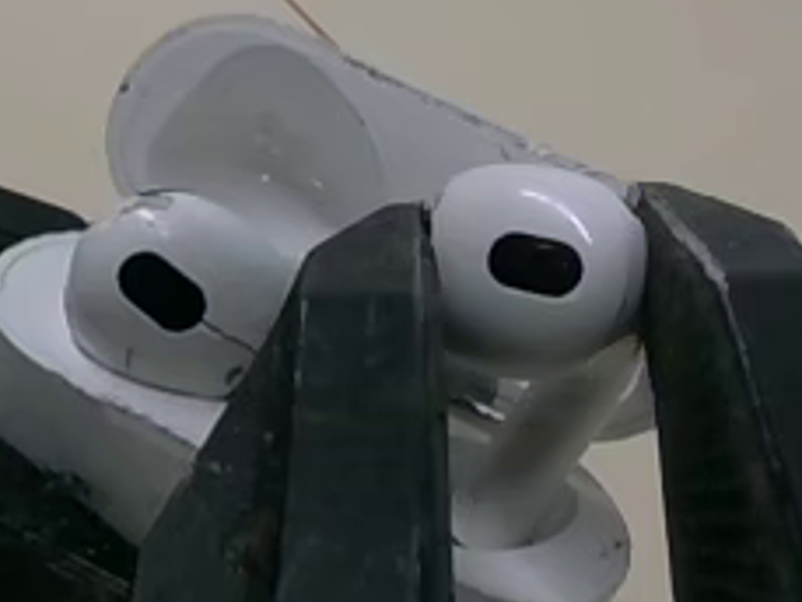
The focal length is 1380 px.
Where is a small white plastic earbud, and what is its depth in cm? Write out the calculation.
Pixel: (176, 292)
Edges: (129, 374), (213, 205)
Span in the image = sqrt((213 - 129)^2 + (374 - 205)^2) = 189 px
True span: about 1.3 cm
Distance from the camera = focal length * true span / span in the image = 1380 * 1.3 / 189 = 9.5 cm
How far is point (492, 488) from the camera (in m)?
0.096
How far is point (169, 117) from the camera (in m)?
0.106
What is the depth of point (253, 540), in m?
0.066
